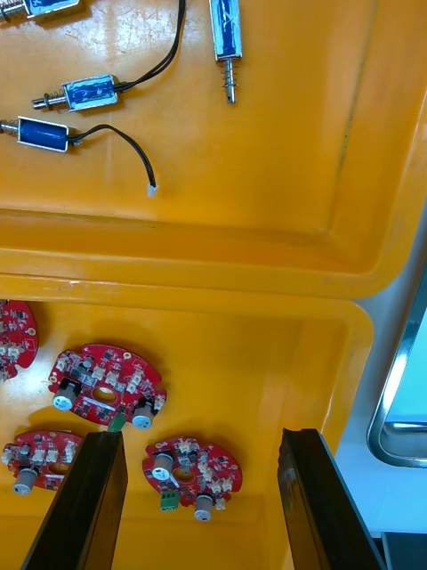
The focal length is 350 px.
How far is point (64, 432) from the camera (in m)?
0.288
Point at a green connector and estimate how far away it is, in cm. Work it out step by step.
Location: (168, 501)
Opposite edges: (161, 501), (179, 501)
Apparent size = 179 - 161 = 18 px
Actual size ≈ 1.7 cm
Depth = focal length × actual size / apparent size = 350 × 1.7 / 18 = 33.1 cm
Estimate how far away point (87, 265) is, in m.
0.186
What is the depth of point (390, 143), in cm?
18.2
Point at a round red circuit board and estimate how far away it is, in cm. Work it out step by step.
Location: (193, 468)
Opposite edges: (143, 470), (241, 473)
Apparent size = √((241 - 143)² + (473 - 470)²) = 98 px
Actual size ≈ 9.0 cm
Depth = focal length × actual size / apparent size = 350 × 9.0 / 98 = 32.1 cm
